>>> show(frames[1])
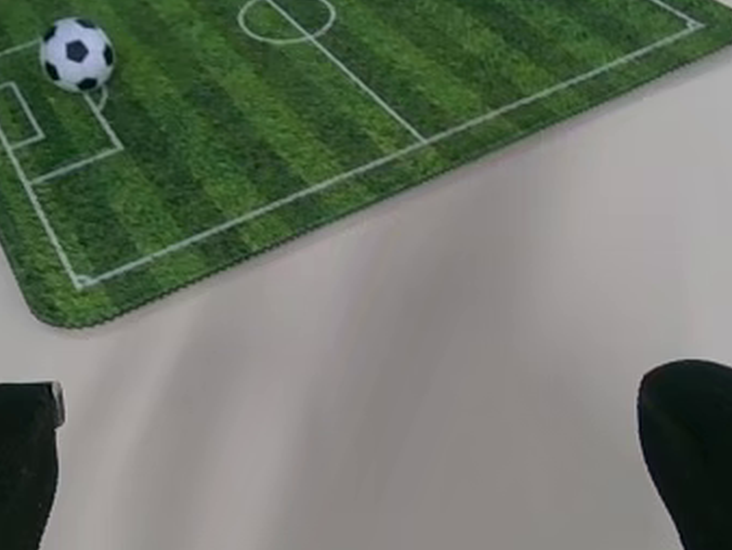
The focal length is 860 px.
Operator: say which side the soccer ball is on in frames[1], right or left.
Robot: left
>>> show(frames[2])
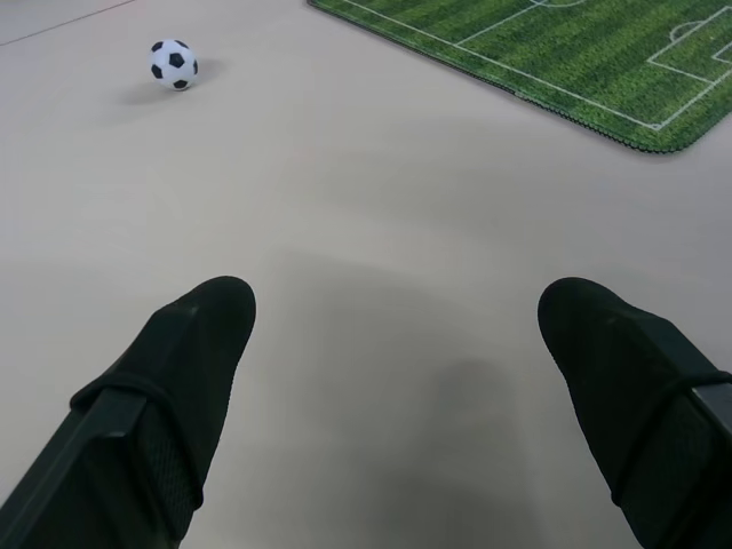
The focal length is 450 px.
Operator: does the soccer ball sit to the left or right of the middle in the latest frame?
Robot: left
